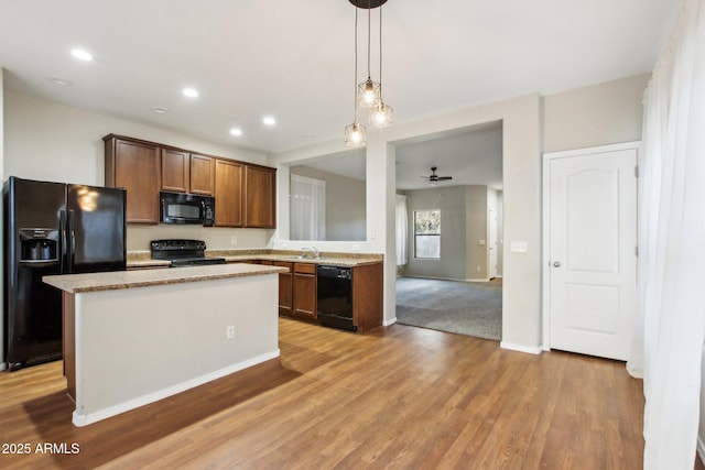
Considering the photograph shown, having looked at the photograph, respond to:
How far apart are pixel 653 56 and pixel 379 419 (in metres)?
3.58

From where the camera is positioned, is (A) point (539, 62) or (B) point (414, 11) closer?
(B) point (414, 11)

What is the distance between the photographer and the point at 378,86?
2.24 m

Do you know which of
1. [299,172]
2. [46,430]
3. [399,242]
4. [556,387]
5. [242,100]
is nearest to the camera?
[46,430]

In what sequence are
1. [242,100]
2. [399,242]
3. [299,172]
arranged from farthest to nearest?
1. [399,242]
2. [299,172]
3. [242,100]

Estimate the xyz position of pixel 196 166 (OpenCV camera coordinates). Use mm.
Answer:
(-2239, -981, 4828)

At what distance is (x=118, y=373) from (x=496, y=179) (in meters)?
8.40

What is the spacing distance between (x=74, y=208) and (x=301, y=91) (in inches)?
100

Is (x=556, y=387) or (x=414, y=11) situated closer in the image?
(x=414, y=11)

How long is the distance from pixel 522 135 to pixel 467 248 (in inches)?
237

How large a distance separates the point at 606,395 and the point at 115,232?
473 cm

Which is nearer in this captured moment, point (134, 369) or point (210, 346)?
point (134, 369)

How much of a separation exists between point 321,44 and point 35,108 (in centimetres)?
333

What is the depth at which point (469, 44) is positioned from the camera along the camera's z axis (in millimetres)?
2596

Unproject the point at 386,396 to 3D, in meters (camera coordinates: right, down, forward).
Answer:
(0.25, 1.23, 2.54)

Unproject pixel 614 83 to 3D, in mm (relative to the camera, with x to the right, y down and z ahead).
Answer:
(2479, -1441, 3186)

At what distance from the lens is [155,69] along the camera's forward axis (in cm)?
300

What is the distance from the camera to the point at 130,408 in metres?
2.34

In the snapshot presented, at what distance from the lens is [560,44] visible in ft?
8.55

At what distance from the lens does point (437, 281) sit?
9.16 metres

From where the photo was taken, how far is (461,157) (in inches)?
246

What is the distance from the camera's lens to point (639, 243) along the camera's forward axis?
9.82ft

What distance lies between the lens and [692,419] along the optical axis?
4.58 feet
